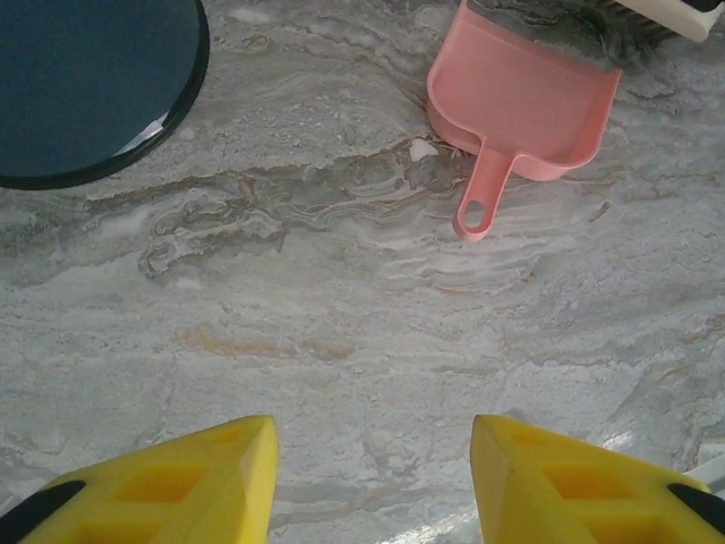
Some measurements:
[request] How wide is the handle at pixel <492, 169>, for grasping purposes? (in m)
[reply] 0.023 meters
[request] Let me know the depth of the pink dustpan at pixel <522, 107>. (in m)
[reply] 0.359 meters
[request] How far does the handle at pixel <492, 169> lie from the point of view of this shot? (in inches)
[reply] 12.6 inches
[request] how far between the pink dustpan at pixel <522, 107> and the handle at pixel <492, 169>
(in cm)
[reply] 8.0 centimeters
